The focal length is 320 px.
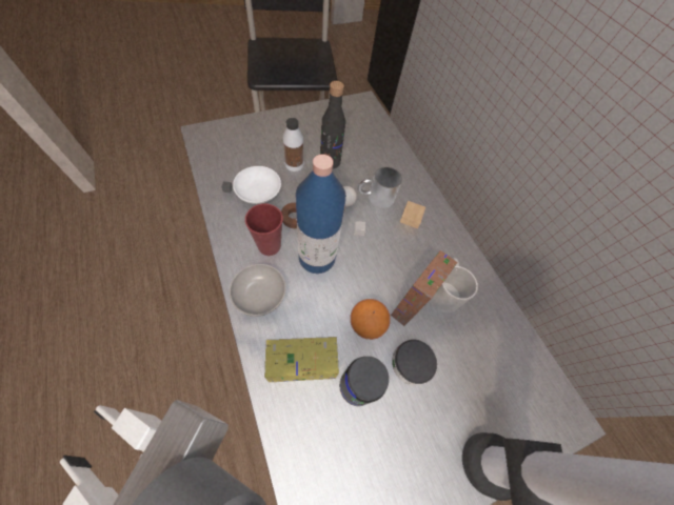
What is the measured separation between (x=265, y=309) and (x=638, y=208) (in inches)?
28.15

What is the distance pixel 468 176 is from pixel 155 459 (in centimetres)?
94.3

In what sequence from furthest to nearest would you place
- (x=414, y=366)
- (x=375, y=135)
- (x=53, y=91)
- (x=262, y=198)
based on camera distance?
1. (x=53, y=91)
2. (x=375, y=135)
3. (x=262, y=198)
4. (x=414, y=366)

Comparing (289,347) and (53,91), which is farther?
(53,91)

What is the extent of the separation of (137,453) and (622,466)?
1430 mm

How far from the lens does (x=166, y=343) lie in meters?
1.352

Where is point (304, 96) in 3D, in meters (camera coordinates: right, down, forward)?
(-0.223, -1.085, 2.205)

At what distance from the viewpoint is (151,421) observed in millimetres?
240

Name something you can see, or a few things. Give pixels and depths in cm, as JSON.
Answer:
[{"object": "jar", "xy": [363, 381], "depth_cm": 50.4}, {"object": "bottle", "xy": [293, 145], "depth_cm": 79.6}, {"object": "block", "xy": [413, 215], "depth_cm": 80.7}, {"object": "mug", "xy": [380, 193], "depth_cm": 79.3}]

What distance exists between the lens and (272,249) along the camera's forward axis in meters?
0.717

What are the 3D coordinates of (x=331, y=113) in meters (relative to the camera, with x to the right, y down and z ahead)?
(-0.014, -0.328, 0.747)

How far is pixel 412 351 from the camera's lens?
631mm

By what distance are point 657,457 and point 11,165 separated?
132.77 inches

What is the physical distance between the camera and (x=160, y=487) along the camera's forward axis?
0.175m

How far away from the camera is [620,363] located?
66.6cm

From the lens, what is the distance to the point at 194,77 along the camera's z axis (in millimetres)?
2204

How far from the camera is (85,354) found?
4.287 feet

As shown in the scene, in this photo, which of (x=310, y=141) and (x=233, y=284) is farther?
(x=310, y=141)
